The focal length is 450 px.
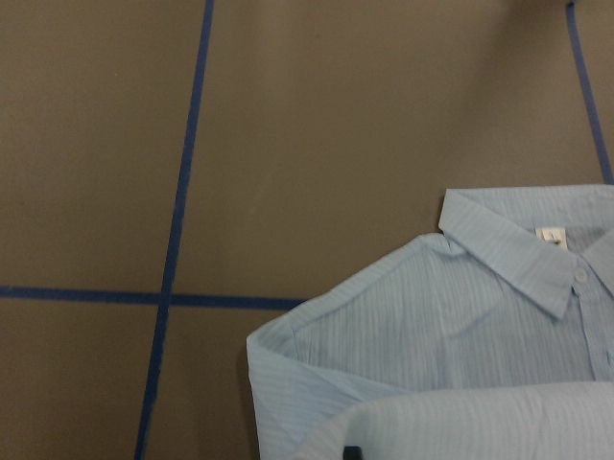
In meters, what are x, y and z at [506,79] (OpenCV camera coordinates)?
(0.198, -0.153, 0.444)

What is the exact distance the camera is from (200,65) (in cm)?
45.4

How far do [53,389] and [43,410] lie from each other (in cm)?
1.5

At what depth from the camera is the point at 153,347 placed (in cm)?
34.5

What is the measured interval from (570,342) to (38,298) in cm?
41.6

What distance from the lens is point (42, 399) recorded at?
330 mm

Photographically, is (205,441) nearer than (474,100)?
Yes

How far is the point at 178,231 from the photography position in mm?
383

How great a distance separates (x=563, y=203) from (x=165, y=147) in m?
0.361

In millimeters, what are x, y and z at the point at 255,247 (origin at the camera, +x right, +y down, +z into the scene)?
(-44, 13, 375)

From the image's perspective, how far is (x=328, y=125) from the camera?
1.392ft

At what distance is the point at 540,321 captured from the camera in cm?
34.2

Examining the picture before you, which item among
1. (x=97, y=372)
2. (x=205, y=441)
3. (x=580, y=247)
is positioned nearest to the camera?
(x=205, y=441)

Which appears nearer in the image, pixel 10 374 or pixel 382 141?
pixel 10 374

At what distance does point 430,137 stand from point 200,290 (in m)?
0.250

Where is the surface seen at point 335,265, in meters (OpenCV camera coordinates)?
(0.023, 0.027, 0.368)

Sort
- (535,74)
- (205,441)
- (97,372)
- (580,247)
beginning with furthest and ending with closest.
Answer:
(535,74) → (580,247) → (97,372) → (205,441)

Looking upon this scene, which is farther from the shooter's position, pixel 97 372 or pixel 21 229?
pixel 21 229

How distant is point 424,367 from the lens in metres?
0.331

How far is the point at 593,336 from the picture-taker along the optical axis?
32.9cm

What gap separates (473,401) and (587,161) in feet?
0.877

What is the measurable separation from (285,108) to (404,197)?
0.145m

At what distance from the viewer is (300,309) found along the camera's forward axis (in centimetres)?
34.3
